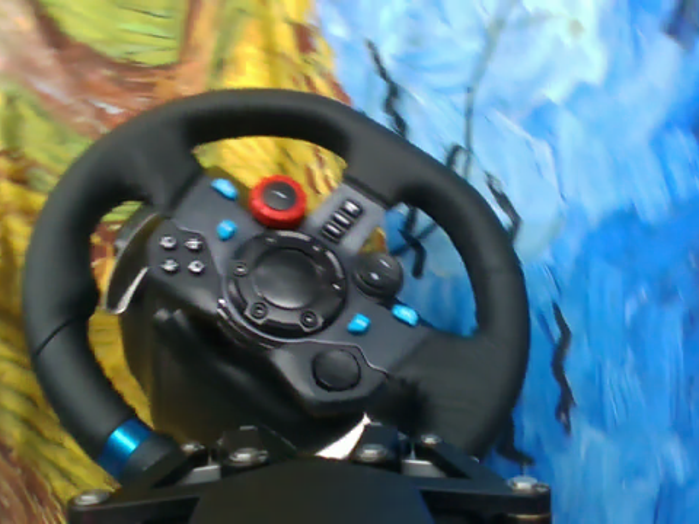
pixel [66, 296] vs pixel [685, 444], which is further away Pixel [685, 444].
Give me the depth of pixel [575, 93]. 466 millimetres.
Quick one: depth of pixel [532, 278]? 483 millimetres.
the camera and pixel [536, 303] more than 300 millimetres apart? Yes.
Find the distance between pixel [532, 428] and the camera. 490 millimetres.
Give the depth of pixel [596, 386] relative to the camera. 476 millimetres.
